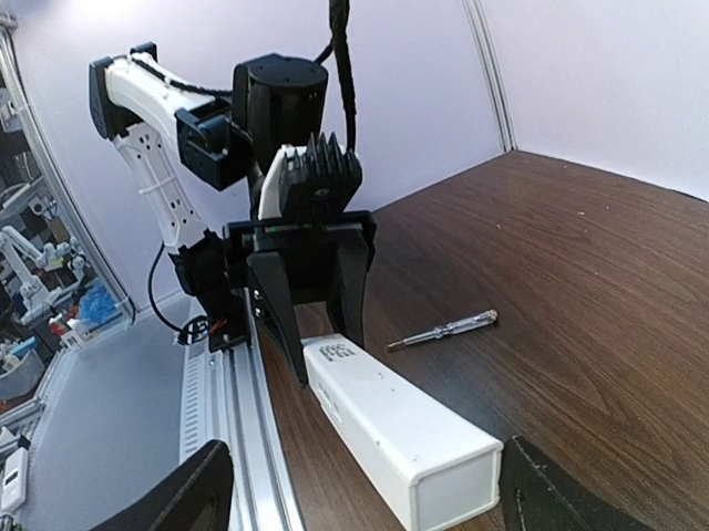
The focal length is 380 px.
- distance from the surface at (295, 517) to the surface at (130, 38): 811 millimeters
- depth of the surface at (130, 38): 544 millimeters
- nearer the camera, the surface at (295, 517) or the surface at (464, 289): The surface at (295, 517)
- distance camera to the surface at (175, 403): 450 millimeters
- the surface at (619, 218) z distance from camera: 474 millimeters
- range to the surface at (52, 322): 676 millimeters
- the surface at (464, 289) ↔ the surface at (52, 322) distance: 892 millimeters
